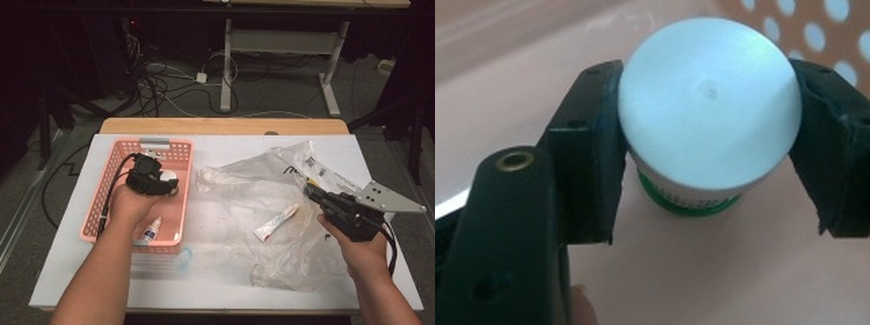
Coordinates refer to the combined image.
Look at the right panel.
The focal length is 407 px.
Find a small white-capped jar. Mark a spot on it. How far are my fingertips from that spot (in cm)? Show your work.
Where the fingertips would meet: at (701, 102), depth ~ 10.8 cm
Small white-capped jar: at (710, 107), depth ~ 8.0 cm
Ahead = object depth - fingertip depth = 8.0 - 10.8 = -2.8 cm
Right of the fingertips ~ 0.1 cm
Down from the fingertips ~ 0.2 cm
Total distance = sqrt(ahead**2 + right**2 + down**2) = sqrt((-2.8)**2 + 0.1**2 + 0.2**2) = 2.8 cm
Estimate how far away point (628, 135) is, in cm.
8.2
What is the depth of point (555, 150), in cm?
7.4
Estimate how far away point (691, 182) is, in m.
0.075
